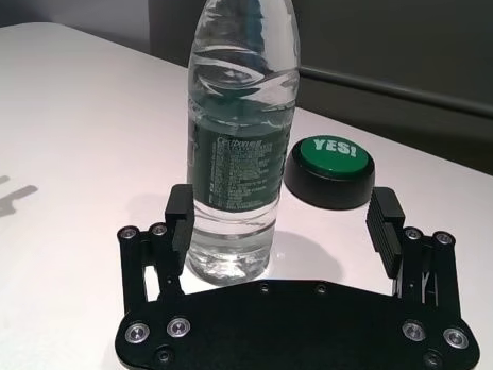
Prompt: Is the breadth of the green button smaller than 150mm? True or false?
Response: true

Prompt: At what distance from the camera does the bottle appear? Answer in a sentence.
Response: Along the camera's viewing axis, the bottle is 220mm out.

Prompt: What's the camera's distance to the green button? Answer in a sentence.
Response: The green button has a depth from the camera of 390mm.

